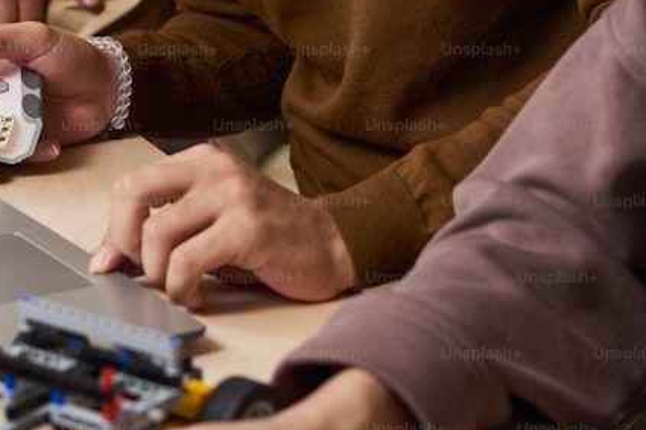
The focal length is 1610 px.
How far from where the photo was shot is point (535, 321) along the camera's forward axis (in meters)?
0.92

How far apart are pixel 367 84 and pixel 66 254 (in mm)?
447

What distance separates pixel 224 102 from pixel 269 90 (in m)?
0.07

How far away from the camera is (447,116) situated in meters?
1.46

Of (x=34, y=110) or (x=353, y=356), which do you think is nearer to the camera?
(x=353, y=356)

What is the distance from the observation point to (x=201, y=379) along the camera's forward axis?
86 cm

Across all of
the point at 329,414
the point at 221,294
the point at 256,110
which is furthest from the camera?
the point at 256,110

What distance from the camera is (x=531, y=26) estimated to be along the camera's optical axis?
1.42m

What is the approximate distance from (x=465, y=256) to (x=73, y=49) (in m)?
0.49

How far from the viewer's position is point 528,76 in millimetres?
1439

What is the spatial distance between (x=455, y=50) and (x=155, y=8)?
682 millimetres

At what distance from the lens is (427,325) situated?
0.89 meters

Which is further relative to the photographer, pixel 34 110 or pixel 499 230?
pixel 34 110

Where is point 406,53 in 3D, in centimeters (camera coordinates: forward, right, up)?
(143, 7, 14)

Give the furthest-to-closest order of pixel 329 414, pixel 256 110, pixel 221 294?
pixel 256 110 > pixel 221 294 > pixel 329 414

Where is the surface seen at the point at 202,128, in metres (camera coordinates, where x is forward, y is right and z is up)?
(1.54, -0.12, 0.08)

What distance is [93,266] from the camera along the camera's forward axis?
3.47 ft

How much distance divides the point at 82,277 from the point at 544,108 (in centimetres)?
32

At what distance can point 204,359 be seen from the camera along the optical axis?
37.8 inches

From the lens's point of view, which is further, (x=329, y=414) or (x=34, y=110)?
(x=34, y=110)

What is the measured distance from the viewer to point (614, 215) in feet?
3.16

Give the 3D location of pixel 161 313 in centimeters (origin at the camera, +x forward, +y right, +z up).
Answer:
(99, -10, -6)

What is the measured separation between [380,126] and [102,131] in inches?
10.4
